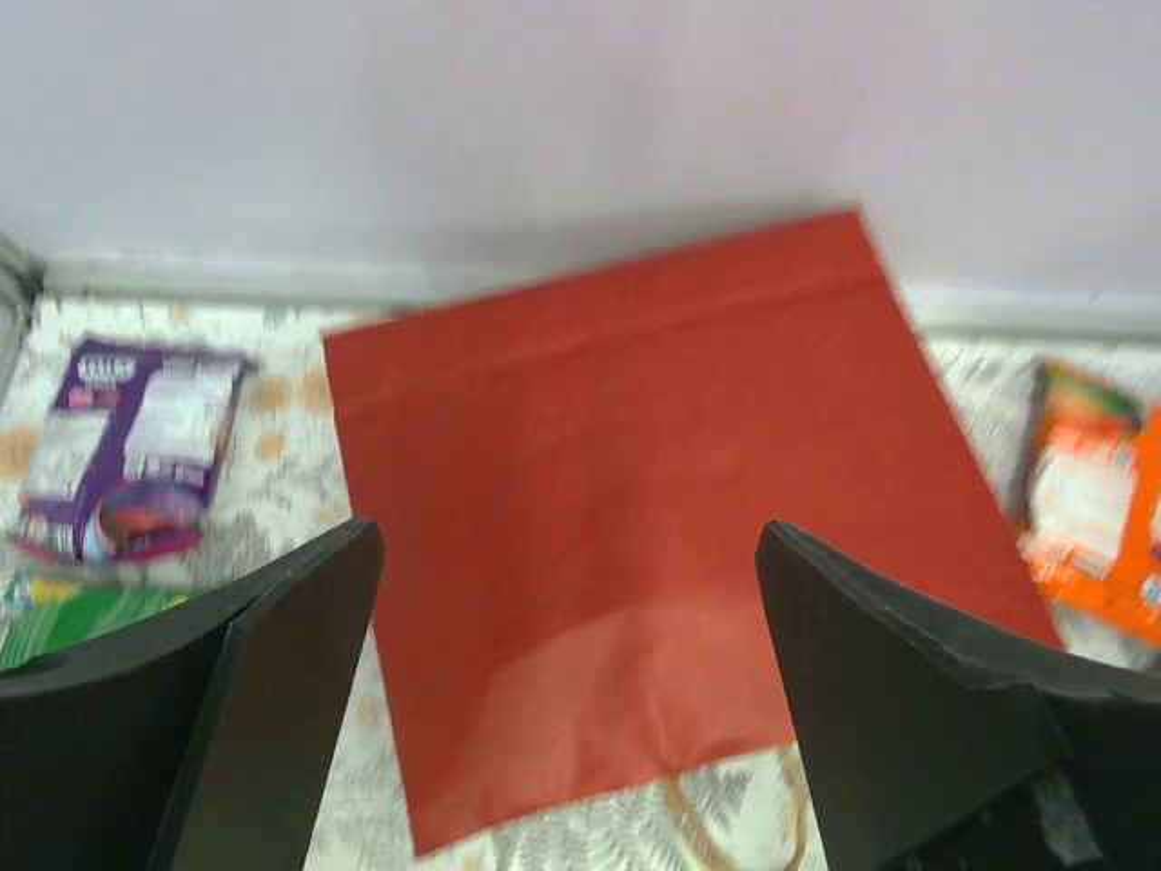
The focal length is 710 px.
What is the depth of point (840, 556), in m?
0.119
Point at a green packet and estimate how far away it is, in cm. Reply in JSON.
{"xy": [49, 612], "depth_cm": 41.6}
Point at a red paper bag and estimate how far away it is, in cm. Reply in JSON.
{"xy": [574, 449], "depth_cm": 35.2}
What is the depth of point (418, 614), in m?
0.326
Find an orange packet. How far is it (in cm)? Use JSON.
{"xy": [1091, 530], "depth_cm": 43.3}
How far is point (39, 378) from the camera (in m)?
0.502
